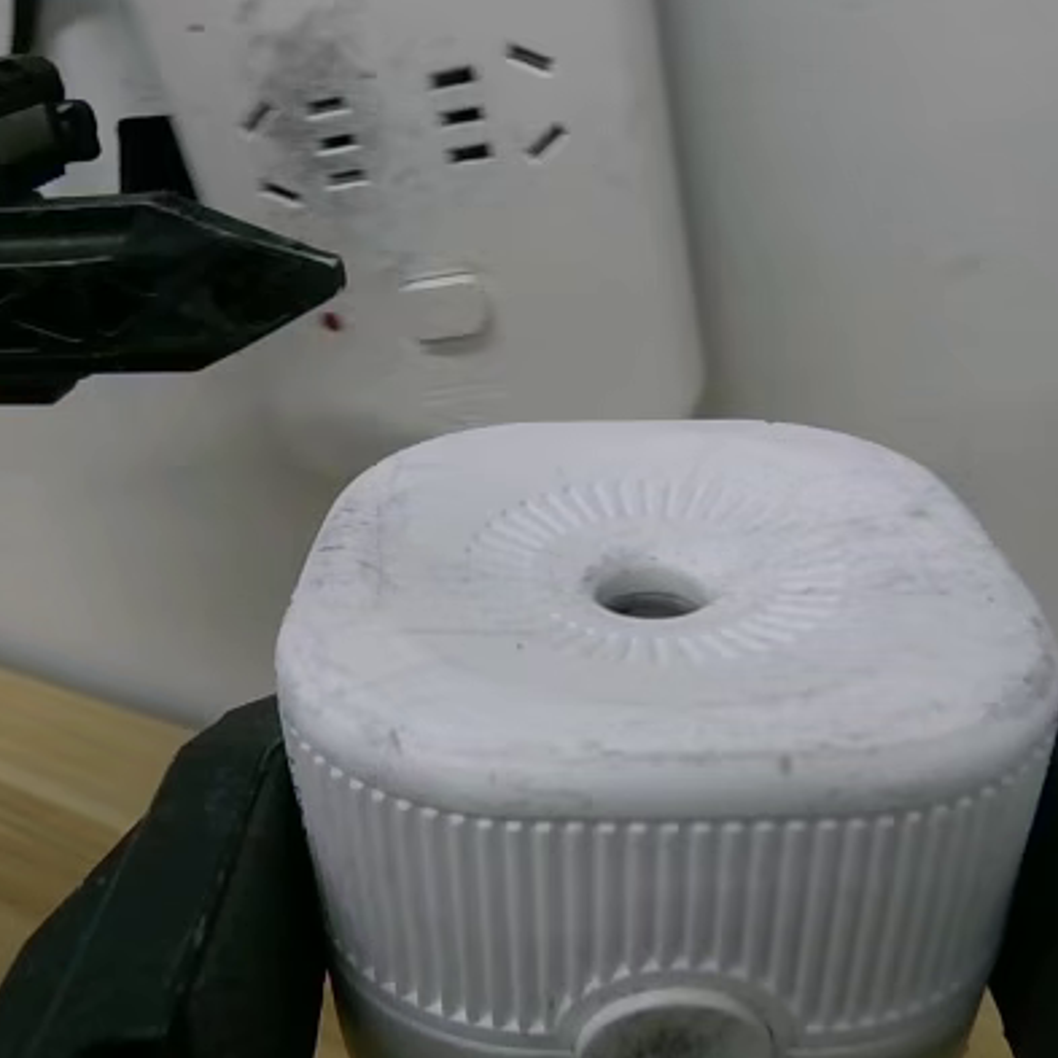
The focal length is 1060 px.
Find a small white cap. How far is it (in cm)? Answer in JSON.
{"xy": [671, 714], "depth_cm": 6.4}
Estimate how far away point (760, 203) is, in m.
0.197
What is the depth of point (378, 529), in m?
0.089
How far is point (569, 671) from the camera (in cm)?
6.9
